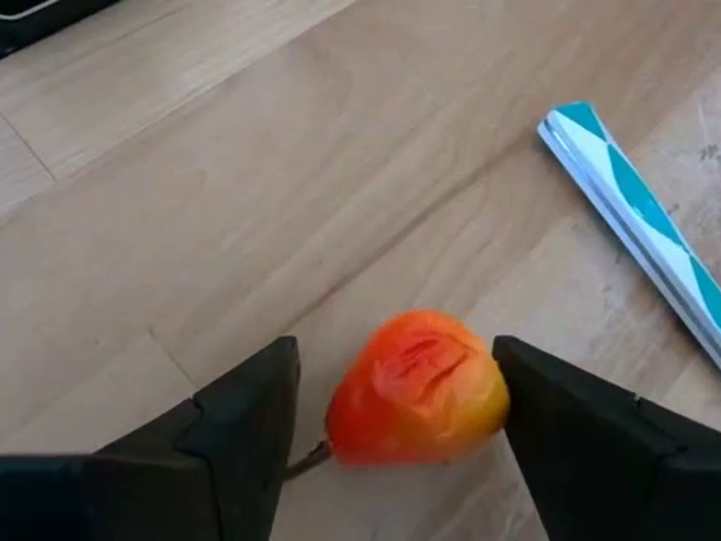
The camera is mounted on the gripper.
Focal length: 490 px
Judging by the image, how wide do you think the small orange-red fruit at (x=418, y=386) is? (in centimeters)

about 3.2 centimetres

